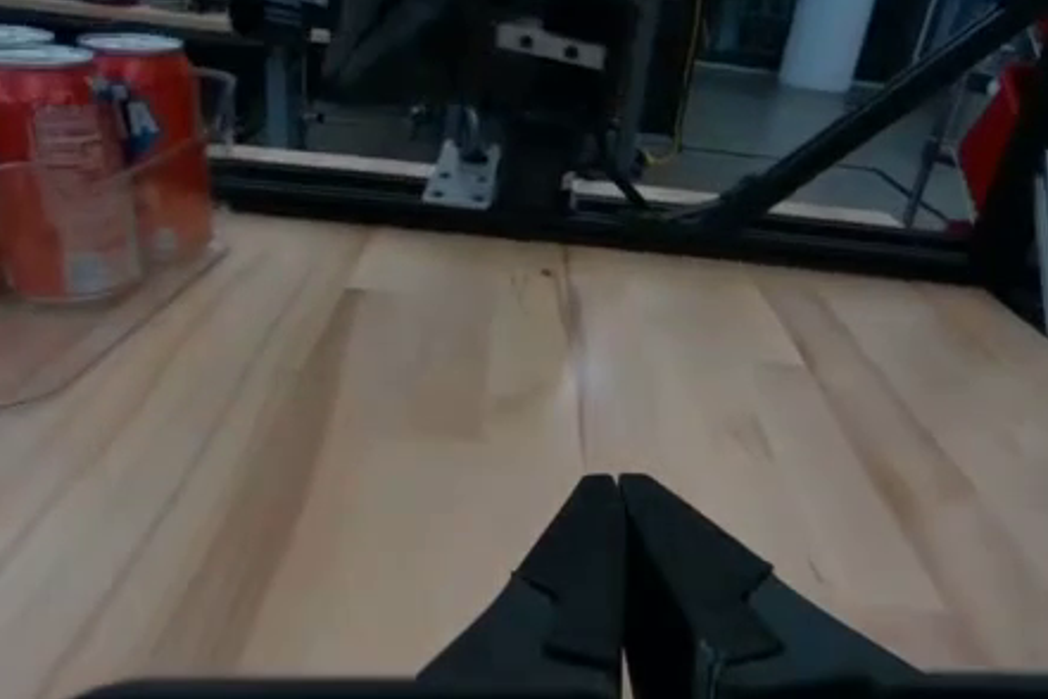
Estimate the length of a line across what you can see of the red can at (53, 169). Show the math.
Real size: about 12.4 cm
Endpoints: (31, 47), (78, 299)
Apparent size = sqrt((78 - 31)^2 + (299 - 47)^2) = 256 px
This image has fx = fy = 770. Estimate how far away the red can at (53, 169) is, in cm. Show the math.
Depth = focal length * real size / apparent size = 770 * 12.4 / 256 = 37.3 cm
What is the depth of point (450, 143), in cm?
68.3
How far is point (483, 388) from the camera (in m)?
0.390
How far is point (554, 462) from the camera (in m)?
0.341
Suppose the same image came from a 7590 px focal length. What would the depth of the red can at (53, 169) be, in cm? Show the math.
Depth = focal length * real size / apparent size = 7590 * 12.4 / 256 = 367.6 cm
